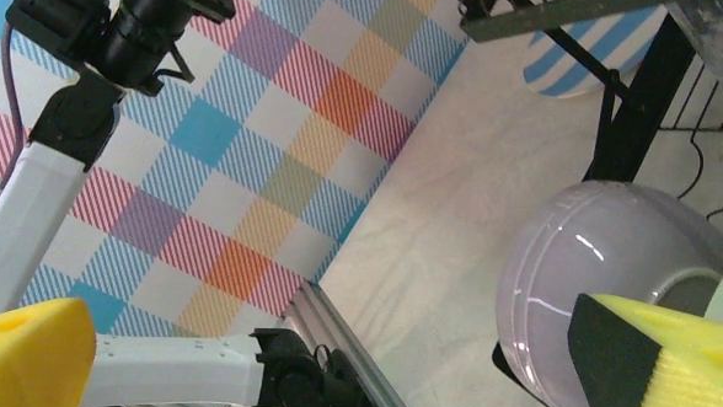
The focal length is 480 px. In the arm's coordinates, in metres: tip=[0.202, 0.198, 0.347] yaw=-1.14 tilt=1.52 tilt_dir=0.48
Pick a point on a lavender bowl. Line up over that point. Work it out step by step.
Lavender bowl: at (550, 276)
Going straight down, the gripper lands: below the image
Gap right in the image: about -0.017 m
Gap up in the image: about 0.132 m
Image right, in the arm's axes = (cos(yaw), sin(yaw)) = (cos(-1.14), sin(-1.14)) = (0.418, -0.909)
Image up, in the arm's axes = (-sin(yaw), cos(yaw)) = (0.909, 0.418)
Move = gap right * image right + gap up * image up = -0.017 * (0.418, -0.909) + 0.132 * (0.909, 0.418) = (0.113, 0.071) m
Target = tip + move = (0.202, 0.198) + (0.113, 0.071) = (0.315, 0.269) m
Length of the move = sqrt(0.113^2 + 0.071^2) = 0.133 m
Already lined up (within 0.02 m)? 0.133 >= 0.02, so no
